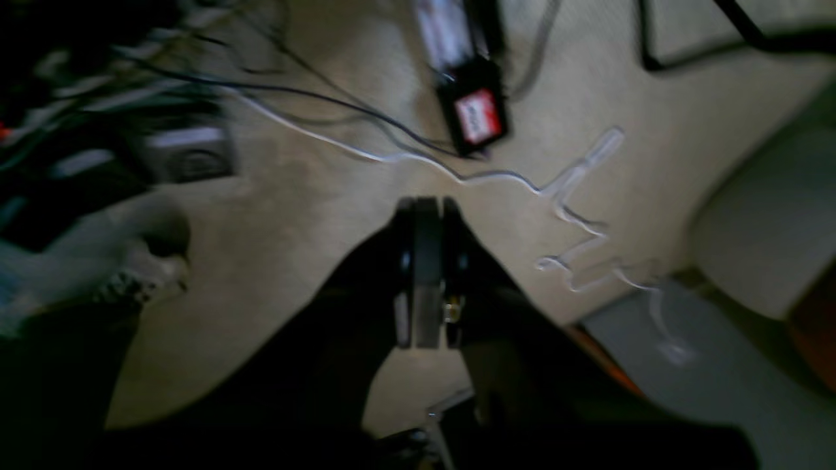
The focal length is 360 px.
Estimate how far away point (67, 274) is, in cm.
60.1
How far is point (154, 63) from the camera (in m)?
0.451
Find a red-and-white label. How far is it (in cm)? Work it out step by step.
Location: (479, 117)
Endpoints: (472, 92), (485, 139)
Size in pixels = sqrt((485 - 472)^2 + (139 - 92)^2) = 49 px
Actual size: about 8.2 cm
Distance = focal length * actual size / size in pixels = 360 * 8.2 / 49 = 60.2 cm
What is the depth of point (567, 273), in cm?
104.8
